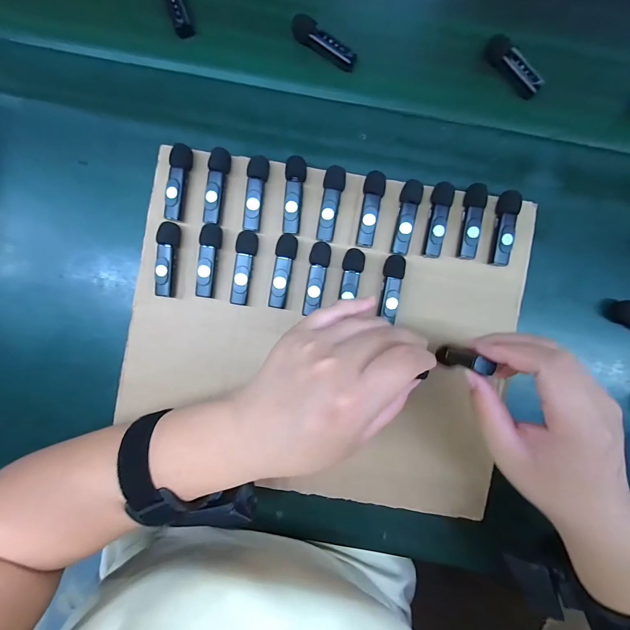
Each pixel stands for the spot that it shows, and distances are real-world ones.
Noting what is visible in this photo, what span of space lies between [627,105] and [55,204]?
1.827ft

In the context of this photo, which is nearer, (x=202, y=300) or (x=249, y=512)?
(x=249, y=512)

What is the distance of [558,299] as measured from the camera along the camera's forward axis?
30.8 centimetres

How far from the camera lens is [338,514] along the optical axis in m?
0.307

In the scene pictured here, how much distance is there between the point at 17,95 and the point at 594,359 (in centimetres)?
59.1

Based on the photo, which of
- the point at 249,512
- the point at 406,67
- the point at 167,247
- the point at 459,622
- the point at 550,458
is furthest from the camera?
the point at 459,622

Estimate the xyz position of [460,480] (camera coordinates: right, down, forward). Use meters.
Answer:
(0.139, 0.158, 0.315)

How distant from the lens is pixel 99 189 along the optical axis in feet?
1.006

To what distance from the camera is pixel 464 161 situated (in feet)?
0.980

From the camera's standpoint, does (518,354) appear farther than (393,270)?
No

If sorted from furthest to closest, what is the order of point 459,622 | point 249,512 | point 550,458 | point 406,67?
point 459,622 > point 406,67 > point 249,512 > point 550,458

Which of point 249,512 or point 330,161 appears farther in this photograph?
point 330,161

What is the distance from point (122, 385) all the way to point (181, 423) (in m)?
0.128

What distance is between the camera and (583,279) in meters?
0.306

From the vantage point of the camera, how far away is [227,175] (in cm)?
29.6

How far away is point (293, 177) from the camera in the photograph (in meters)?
0.291

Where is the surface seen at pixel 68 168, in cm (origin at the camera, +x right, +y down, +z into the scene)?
(-23.1, -13.7, 30.8)

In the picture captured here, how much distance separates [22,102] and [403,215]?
0.367m

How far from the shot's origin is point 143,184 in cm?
30.3

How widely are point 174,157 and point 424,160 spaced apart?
0.224 m

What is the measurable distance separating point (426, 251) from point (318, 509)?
257mm

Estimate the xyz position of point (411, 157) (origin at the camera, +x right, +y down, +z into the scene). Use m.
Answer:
(0.089, -0.146, 0.304)

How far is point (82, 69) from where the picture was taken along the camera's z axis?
0.290 meters
